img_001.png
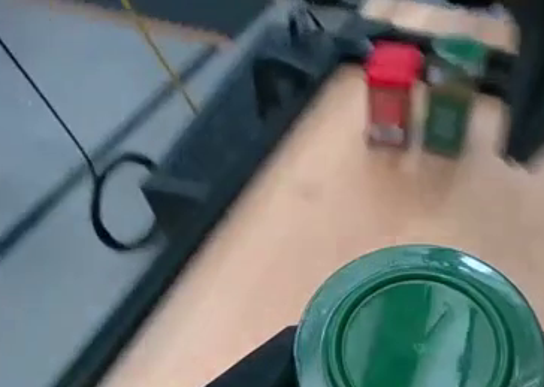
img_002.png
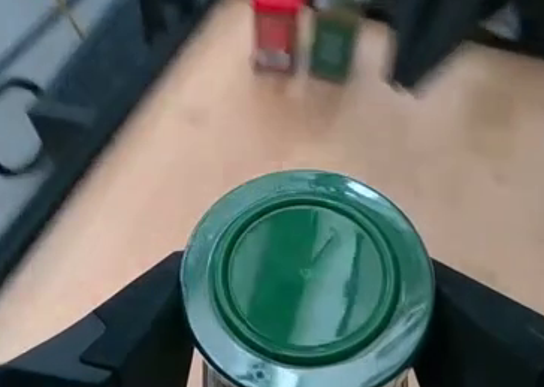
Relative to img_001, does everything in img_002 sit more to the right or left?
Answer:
left
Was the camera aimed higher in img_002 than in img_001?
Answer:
no
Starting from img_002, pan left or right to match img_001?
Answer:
left
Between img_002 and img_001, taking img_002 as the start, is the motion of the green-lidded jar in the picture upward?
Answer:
no
